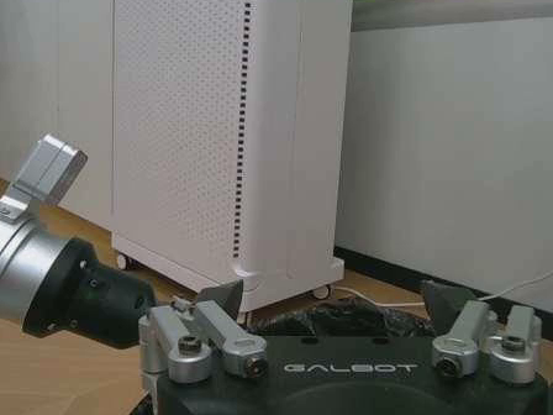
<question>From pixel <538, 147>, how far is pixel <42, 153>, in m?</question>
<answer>~0.990 meters</answer>
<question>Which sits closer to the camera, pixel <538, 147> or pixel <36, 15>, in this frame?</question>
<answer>pixel <538, 147></answer>
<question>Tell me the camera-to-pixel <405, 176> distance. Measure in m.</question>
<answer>~1.254 meters</answer>
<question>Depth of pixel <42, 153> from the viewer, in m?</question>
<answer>~0.319 meters</answer>
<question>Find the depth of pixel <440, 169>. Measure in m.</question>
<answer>~1.177 meters</answer>
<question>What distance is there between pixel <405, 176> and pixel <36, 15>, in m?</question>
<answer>~1.365 meters</answer>
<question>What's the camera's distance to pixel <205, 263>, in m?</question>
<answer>~1.044 meters</answer>
